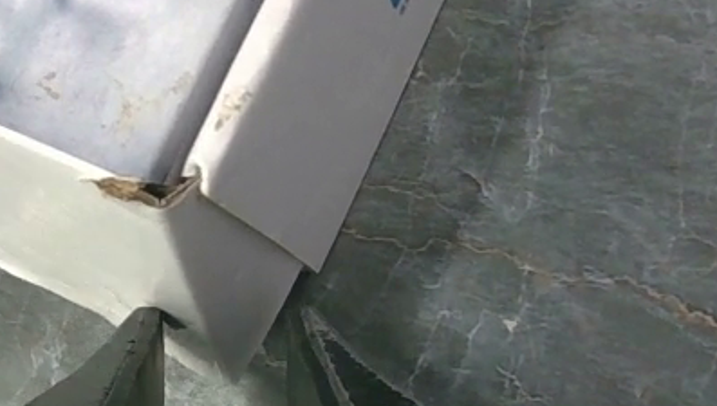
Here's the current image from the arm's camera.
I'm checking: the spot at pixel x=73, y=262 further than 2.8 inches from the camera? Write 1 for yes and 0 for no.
1
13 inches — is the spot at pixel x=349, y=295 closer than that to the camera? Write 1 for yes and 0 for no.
1
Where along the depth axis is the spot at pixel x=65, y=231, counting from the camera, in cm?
About 13.7 centimetres.
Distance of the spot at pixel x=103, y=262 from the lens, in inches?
About 5.5 inches.
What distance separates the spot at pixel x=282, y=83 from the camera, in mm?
About 120 millimetres.
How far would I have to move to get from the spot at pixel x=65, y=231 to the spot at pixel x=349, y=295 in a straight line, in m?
About 0.061 metres.
